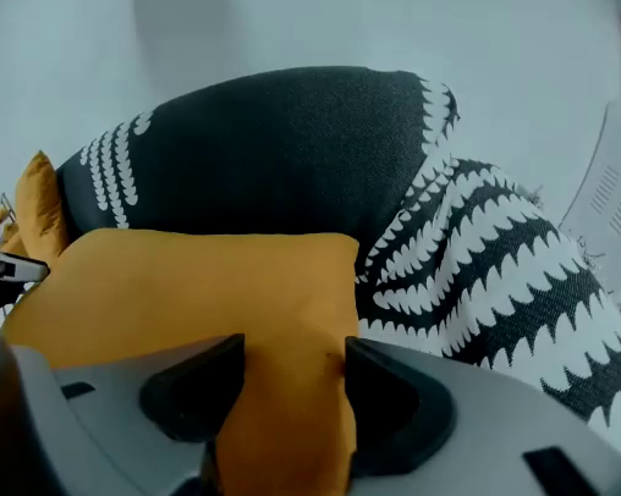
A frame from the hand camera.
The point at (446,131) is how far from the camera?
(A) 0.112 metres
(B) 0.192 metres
(B)

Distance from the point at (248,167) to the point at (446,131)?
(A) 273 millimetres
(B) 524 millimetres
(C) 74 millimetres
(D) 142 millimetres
(A)

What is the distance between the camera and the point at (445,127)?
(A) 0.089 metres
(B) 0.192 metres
(B)

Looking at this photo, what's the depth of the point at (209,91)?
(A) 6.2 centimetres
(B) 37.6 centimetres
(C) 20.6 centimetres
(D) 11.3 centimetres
(C)

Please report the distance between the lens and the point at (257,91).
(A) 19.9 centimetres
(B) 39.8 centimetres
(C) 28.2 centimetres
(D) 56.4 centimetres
(A)

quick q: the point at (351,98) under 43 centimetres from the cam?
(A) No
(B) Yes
(B)

